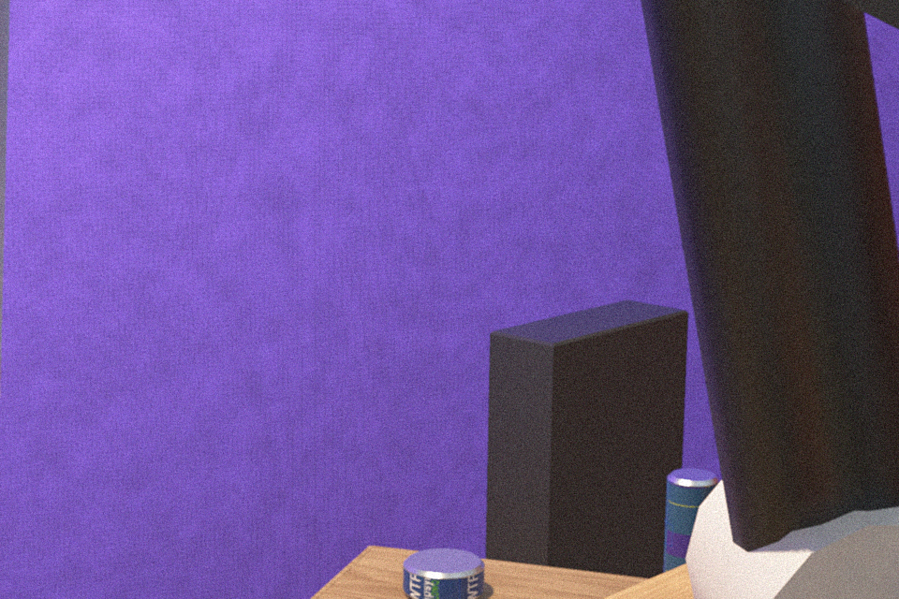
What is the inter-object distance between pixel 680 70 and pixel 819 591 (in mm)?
203

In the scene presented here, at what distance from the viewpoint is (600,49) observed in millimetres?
3408

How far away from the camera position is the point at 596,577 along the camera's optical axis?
2008mm

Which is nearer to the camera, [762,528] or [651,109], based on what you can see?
[762,528]

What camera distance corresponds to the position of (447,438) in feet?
11.192

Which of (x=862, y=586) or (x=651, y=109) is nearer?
(x=862, y=586)

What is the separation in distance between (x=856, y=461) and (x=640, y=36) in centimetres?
279.0

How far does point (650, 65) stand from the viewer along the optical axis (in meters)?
3.464

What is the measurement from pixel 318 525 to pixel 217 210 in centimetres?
60.5

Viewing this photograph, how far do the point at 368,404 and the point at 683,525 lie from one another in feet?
4.802

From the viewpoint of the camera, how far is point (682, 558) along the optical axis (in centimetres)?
191.8

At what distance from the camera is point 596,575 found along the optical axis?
2.017 m

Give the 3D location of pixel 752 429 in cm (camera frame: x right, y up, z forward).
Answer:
(11.7, -5.0, 72.3)

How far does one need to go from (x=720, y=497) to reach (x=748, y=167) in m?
0.175

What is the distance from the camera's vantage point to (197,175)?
3096mm

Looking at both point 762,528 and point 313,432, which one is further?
point 313,432

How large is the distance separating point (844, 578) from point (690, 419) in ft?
9.761

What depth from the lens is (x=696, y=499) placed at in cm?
190.3

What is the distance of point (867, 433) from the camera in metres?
0.712

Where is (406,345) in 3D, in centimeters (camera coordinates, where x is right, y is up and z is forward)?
(-7.6, -8.3, 333.7)

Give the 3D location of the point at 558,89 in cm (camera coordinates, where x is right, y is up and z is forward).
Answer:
(19.7, 38.0, 338.3)
